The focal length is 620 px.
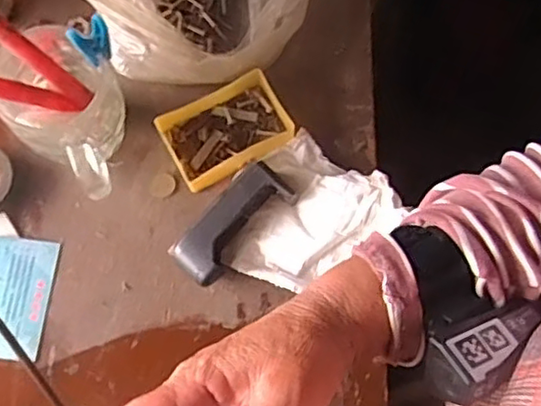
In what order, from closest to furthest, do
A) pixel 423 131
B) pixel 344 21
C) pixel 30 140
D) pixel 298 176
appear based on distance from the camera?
pixel 30 140
pixel 298 176
pixel 344 21
pixel 423 131

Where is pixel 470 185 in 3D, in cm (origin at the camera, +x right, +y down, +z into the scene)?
(11.4, -1.0, 35.1)

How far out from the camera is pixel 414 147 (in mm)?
1269

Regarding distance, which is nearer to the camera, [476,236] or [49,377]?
[476,236]

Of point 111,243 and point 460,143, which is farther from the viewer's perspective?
point 460,143

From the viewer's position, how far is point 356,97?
1.709ft

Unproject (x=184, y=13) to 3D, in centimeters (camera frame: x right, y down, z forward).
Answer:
(-7.3, -16.2, 53.3)

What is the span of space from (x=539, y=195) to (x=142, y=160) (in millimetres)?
301

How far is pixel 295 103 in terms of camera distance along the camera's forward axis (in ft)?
1.678

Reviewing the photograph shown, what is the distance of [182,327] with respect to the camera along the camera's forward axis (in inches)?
18.17

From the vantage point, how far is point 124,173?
497 mm

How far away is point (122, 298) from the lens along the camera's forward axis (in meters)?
0.469

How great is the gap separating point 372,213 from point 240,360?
210mm

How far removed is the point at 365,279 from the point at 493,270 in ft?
0.222

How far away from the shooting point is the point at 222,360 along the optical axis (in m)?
0.290

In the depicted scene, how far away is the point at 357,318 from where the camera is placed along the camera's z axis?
0.311 metres

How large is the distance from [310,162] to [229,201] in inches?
3.11

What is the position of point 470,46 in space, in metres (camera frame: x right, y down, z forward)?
(0.347, -0.271, 1.071)

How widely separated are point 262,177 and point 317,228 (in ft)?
0.186

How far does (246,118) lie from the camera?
1.657 feet

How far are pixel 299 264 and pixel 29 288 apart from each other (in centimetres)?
20.3

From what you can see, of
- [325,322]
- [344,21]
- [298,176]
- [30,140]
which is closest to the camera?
[325,322]
